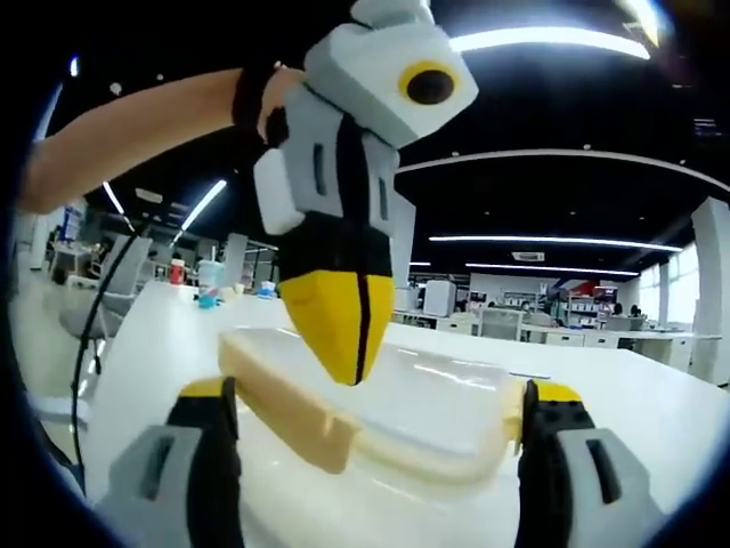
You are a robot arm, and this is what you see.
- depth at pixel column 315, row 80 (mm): 70
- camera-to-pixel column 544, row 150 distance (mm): 1956
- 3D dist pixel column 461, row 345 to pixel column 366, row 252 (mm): 728
